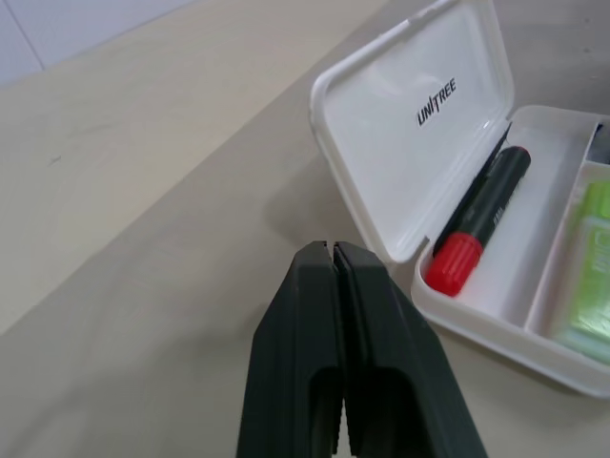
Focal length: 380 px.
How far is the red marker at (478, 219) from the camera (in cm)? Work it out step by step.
Real size ~ 1.6 cm
Edge pixels: (464, 210), (493, 228)
Apparent size = sqrt((493 - 464)**2 + (228 - 210)**2) = 34 px
Depth = focal length * real size / apparent size = 380 * 1.6 / 34 = 17.9 cm
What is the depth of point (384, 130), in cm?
16.9
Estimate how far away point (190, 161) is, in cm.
28.9
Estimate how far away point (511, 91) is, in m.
0.273
